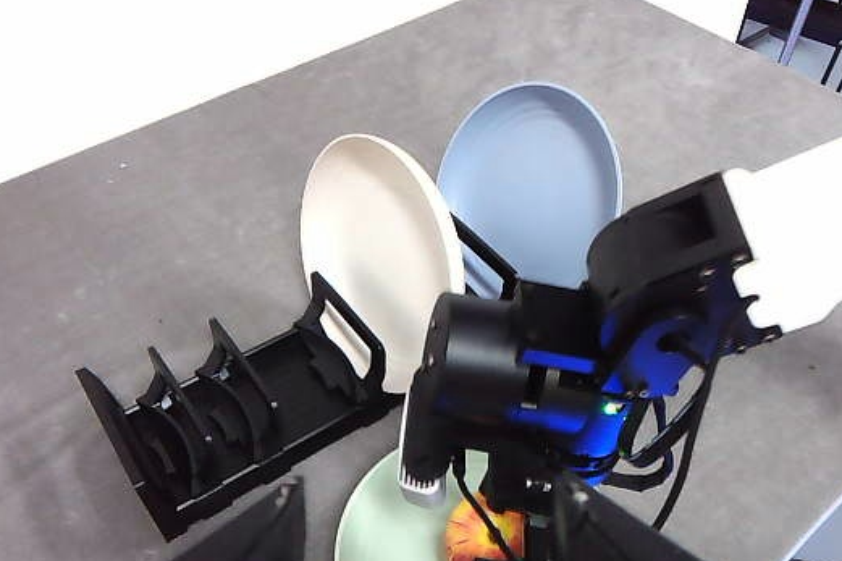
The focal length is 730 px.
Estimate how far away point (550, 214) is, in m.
0.630
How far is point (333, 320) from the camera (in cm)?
61.7
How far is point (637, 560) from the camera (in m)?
0.097
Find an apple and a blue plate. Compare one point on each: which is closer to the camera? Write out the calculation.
Apple: at (469, 540), depth: about 47.1 cm
Blue plate: at (529, 173), depth: about 64.4 cm
Depths: 47.1 < 64.4
Closer: apple
